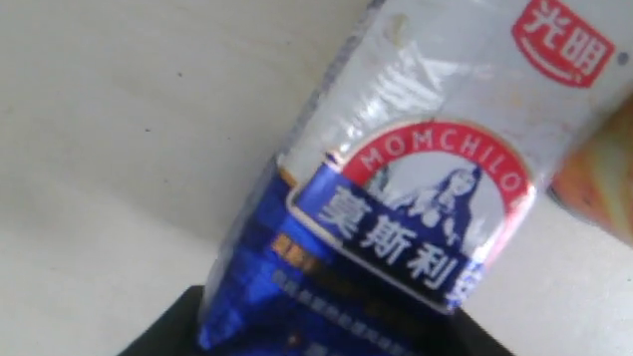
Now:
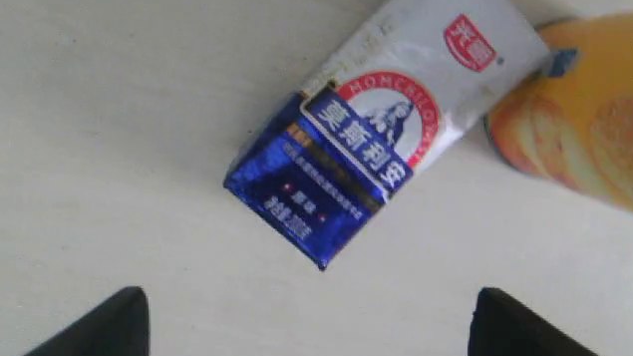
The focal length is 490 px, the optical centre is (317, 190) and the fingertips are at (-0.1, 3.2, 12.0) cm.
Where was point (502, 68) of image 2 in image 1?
[627, 70]
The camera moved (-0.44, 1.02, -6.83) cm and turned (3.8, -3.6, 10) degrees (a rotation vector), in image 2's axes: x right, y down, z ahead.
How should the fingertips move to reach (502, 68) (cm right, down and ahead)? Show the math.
In image 1: (627, 70)
Lens distortion: small
Corrected for the turn = (627, 70) rotated by (-3.8, 3.6, -10) degrees = (642, 44)
Disparity in x = 642 - 502 = 140 px
Pixels from centre = 642 - 317 = 325 px
Depth = (focal length * move right - pixels from centre * move ahead) / disparity = (490 * (-0.44) - 325 * (-6.83)) / 140 = (-215.6 - (-2219.75)) / 140 = 2004.15 / 140 = 14.3 cm
Right of the camera = (x - centre x) * depth / focal length = (502 - 317) * 14.3 / 490 = 5.4 cm
Down from the camera = (y - centre y) * depth / focal length = (68 - 190) * 14.3 / 490 = -3.6 cm
From the fingertips = (right, down, depth) - fingertips = (5.4, -3.6, 14.3) - (-0.1, 3.2, 12.0) = (5.5, -6.8, 2.3) cm
Between the fingers? no
